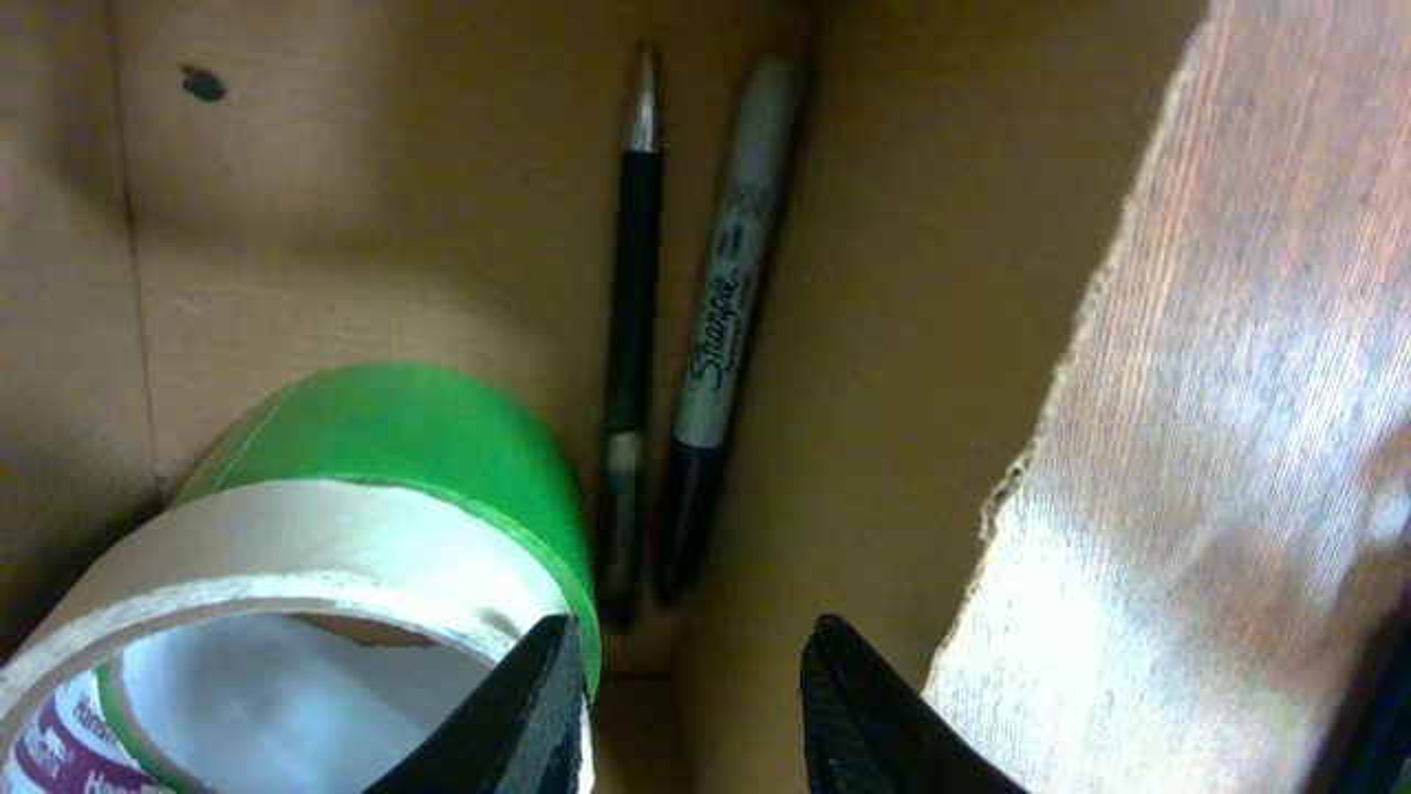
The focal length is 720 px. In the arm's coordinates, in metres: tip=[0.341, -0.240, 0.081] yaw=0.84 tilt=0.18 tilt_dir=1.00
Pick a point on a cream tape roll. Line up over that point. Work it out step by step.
Cream tape roll: pixel (263, 561)
Where the gripper would land: (642, 392)
Error right in the image ≈ -0.058 m
Error up in the image ≈ 0.010 m, after correcting for the viewing angle (in raw pixels, the point is below the landing spot)
Image right, in the arm's axes = (cos(yaw), sin(yaw)) = (cos(0.84), sin(0.84)) = (0.667, 0.745)
Image up, in the arm's axes = (-sin(yaw), cos(yaw)) = (-0.745, 0.667)
Move = error right · image right + error up · image up = -0.058 · (0.667, 0.745) + 0.010 · (-0.745, 0.667) = (-0.046, -0.037) m
Goal = tip + move = (0.341, -0.240) + (-0.046, -0.037) = (0.295, -0.277) m
Length of the move = √((-0.046)² + (-0.037)²) = 0.059 m
Already lined up (within 0.02 m)? 0.059 ≥ 0.02, so no
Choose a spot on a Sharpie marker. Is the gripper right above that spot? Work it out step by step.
Sharpie marker: pixel (724, 309)
Where the gripper would land: (642, 392)
Error right in the image ≈ 0.020 m
Error up in the image ≈ 0.020 m
Image right, in the arm's axes = (cos(yaw), sin(yaw)) = (cos(0.84), sin(0.84)) = (0.667, 0.745)
Image up, in the arm's axes = (-sin(yaw), cos(yaw)) = (-0.745, 0.667)
Move = error right · image right + error up · image up = 0.020 · (0.667, 0.745) + 0.020 · (-0.745, 0.667) = (-0.002, 0.028) m
Goal = tip + move = (0.341, -0.240) + (-0.002, 0.028) = (0.339, -0.212) m
Length of the move = √((-0.002)² + 0.028²) = 0.028 m
Lined up (within 0.02 m)? 0.028 ≥ 0.02, so no
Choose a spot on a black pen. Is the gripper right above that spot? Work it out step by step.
Black pen: pixel (633, 287)
Where the gripper would land: (642, 392)
Error right in the image ≈ -0.001 m
Error up in the image ≈ 0.026 m
Image right, in the arm's axes = (cos(yaw), sin(yaw)) = (cos(0.84), sin(0.84)) = (0.667, 0.745)
Image up, in the arm's axes = (-sin(yaw), cos(yaw)) = (-0.745, 0.667)
Move = error right · image right + error up · image up = -0.001 · (0.667, 0.745) + 0.026 · (-0.745, 0.667) = (-0.020, 0.017) m
Goal = tip + move = (0.341, -0.240) + (-0.020, 0.017) = (0.321, -0.223) m
Length of the move = √((-0.020)² + 0.017²) = 0.026 m
Lined up (within 0.02 m)? 0.026 ≥ 0.02, so no
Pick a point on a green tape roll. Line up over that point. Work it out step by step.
Green tape roll: pixel (442, 451)
Where the gripper would land: (642, 392)
Error right in the image ≈ -0.040 m
Error up in the image ≈ 0.007 m, after correcting for the viewing angle (in raw pixels, the point is below the landing spot)
Image right, in the arm's axes = (cos(yaw), sin(yaw)) = (cos(0.84), sin(0.84)) = (0.667, 0.745)
Image up, in the arm's axes = (-sin(yaw), cos(yaw)) = (-0.745, 0.667)
Move = error right · image right + error up · image up = -0.040 · (0.667, 0.745) + 0.007 · (-0.745, 0.667) = (-0.032, -0.025) m
Goal = tip + move = (0.341, -0.240) + (-0.032, -0.025) = (0.309, -0.265) m
Length of the move = √((-0.032)² + (-0.025)²) = 0.041 m
Already lined up (within 0.02 m)? 0.041 ≥ 0.02, so no
